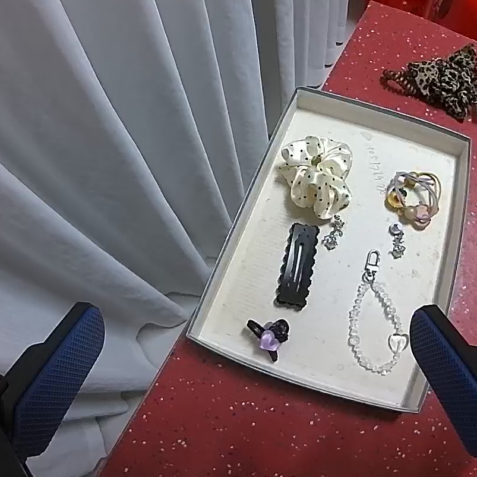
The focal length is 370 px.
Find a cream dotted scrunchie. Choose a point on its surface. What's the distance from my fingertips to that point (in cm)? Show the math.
Where the fingertips would meet: at (252, 294), depth ≈ 13.1 cm
Cream dotted scrunchie: at (316, 174), depth ≈ 32.2 cm
Ahead = object depth - fingertip depth = 32.2 - 13.1 = 19.1 cm
Right of the fingertips ≈ 5.6 cm
Down from the fingertips ≈ -5.6 cm
Total distance = sqrt(ahead^2 + right^2 + down^2) = sqrt(19.1^2 + 5.6^2 + (-5.6)^2) = 20.7 cm
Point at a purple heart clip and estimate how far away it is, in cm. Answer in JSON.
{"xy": [269, 335], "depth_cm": 29.6}
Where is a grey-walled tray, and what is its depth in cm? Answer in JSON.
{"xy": [245, 210], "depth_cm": 35.1}
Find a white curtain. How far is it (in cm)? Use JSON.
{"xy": [13, 62], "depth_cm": 23.9}
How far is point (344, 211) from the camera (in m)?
0.36
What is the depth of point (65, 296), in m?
0.52
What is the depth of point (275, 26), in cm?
67.7
